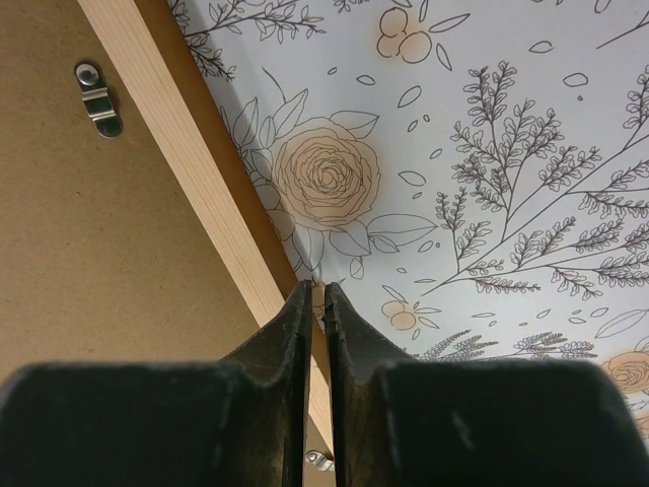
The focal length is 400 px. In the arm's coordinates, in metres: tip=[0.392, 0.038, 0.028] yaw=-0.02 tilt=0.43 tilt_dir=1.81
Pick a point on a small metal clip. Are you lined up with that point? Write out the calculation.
Small metal clip: pixel (91, 80)
Going straight down, the gripper lands at: (321, 270)
Gap right in the image ≈ -0.071 m
Gap up in the image ≈ 0.074 m
Image right, in the arm's axes = (cos(yaw), sin(yaw)) = (cos(-0.02), sin(-0.02)) = (1.000, -0.020)
Image up, in the arm's axes = (-sin(yaw), cos(yaw)) = (0.020, 1.000)
Move = gap right · image right + gap up · image up = -0.071 · (1.000, -0.020) + 0.074 · (0.020, 1.000) = (-0.070, 0.075) m
Target = tip + move = (0.392, 0.038) + (-0.070, 0.075) = (0.322, 0.113) m
Length of the move = √((-0.070)² + 0.075²) = 0.103 m
Lined up (within 0.02 m)? 0.103 ≥ 0.02, so no
